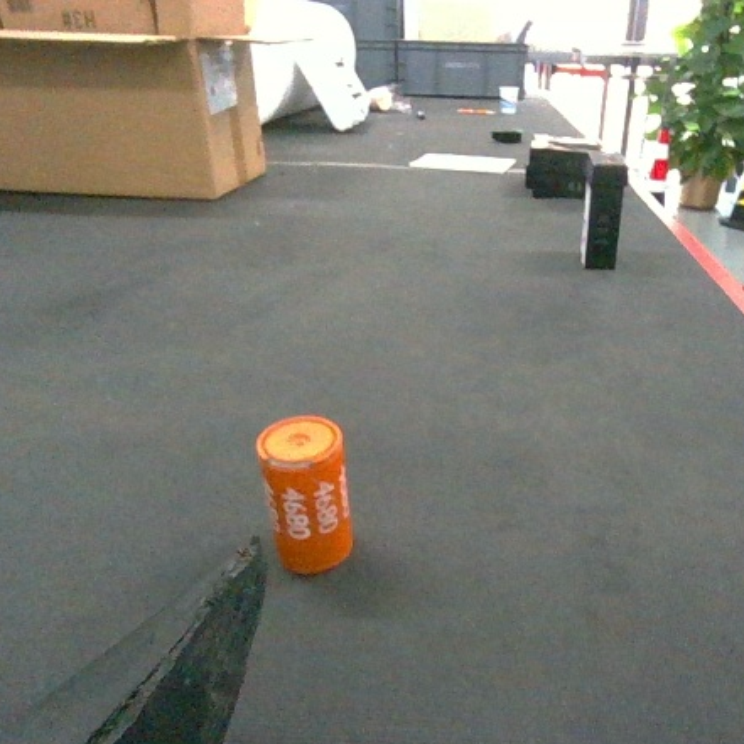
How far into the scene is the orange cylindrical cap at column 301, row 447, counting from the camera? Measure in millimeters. 364mm.
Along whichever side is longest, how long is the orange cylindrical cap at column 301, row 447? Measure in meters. 0.090m.
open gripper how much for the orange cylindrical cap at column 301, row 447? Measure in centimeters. 4.3cm.
